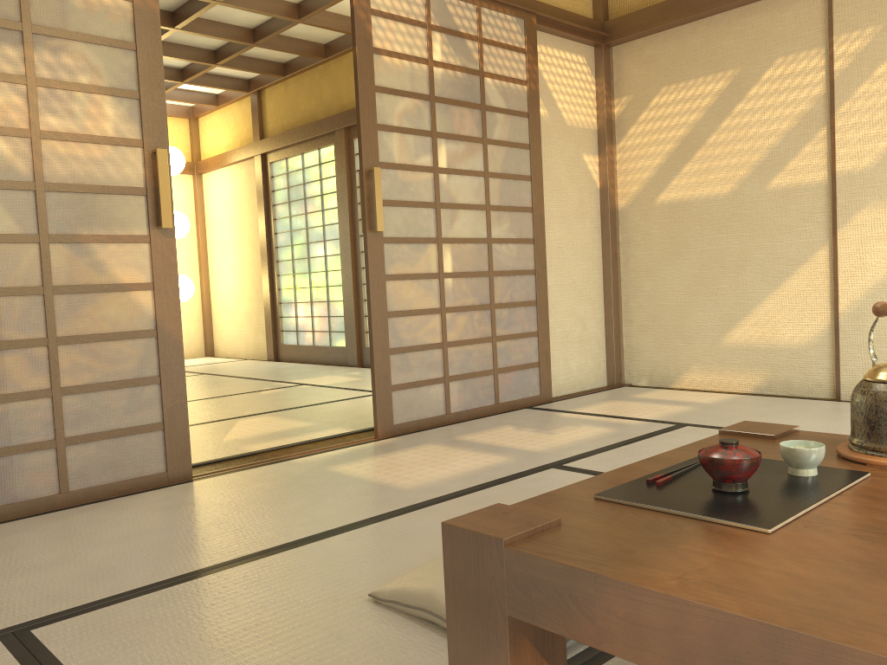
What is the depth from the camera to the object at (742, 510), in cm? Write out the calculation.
Opposite edges: (595, 496), (869, 474)
Real span across the view ≈ 47.2 cm
Apparent span = sqrt((869 - 595)^2 + (496 - 474)^2) = 275 px
Focal length ≈ 770 px
Distance from the camera = focal length * real span / apparent span = 770 * 47.2 / 275 = 132.2 cm
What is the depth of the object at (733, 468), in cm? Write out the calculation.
Opposite edges: (698, 458), (761, 458)
Real span across the view ≈ 10.4 cm
Apparent span = 761 - 698 = 63 px
Distance from the camera = focal length * real span / apparent span = 770 * 10.4 / 63 = 127.1 cm
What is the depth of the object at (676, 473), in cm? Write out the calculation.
Opposite edges: (645, 483), (700, 464)
Real span across the view ≈ 10.6 cm
Apparent span = sqrt((700 - 645)^2 + (483 - 464)^2) = 58 px
Distance from the camera = focal length * real span / apparent span = 770 * 10.6 / 58 = 140.7 cm
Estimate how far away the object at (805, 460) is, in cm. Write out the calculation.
Opposite edges: (780, 453), (825, 453)
Real span across the view ≈ 8.0 cm
Apparent span = 825 - 780 = 45 px
Distance from the camera = focal length * real span / apparent span = 770 * 8.0 / 45 = 136.9 cm
